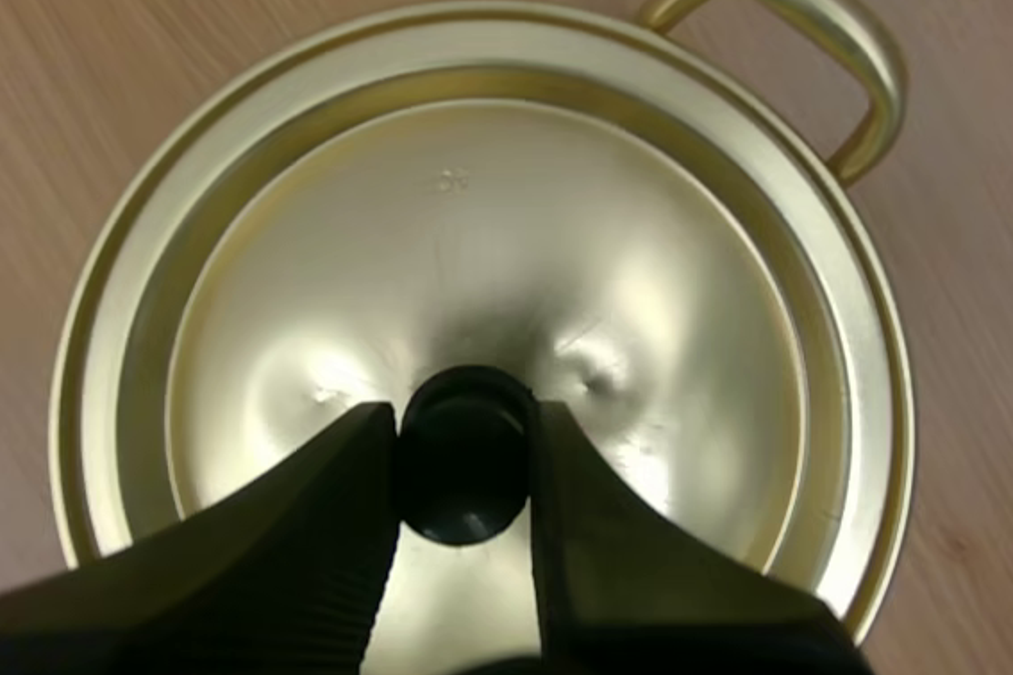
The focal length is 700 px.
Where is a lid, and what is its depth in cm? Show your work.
Position in the image: (519, 188)
Opposite edges: (108, 225), (890, 300)
Size in the image = sqrt((890 - 108)^2 + (300 - 225)^2) = 786 px
Physical size: about 15.8 cm
Distance from the camera = focal length * physical size / size in the image = 700 * 15.8 / 786 = 14.1 cm
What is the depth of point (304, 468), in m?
0.094
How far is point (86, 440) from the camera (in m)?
0.143
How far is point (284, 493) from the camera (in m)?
0.085
